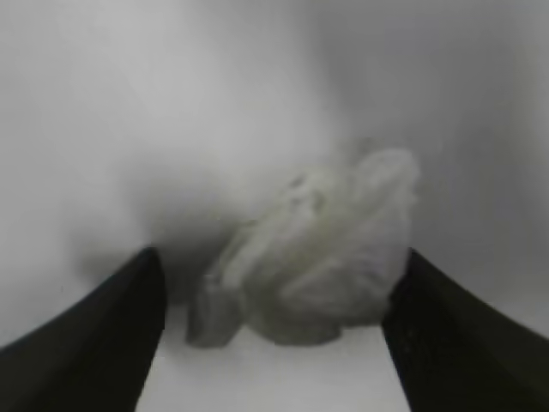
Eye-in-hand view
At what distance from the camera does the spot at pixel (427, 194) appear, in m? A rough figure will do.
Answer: 0.13
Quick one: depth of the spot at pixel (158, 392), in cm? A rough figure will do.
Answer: 16
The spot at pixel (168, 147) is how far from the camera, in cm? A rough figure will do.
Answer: 13
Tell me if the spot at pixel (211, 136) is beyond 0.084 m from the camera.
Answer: yep
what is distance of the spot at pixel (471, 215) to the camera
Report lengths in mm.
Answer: 135
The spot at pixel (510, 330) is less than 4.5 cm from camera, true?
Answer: nope
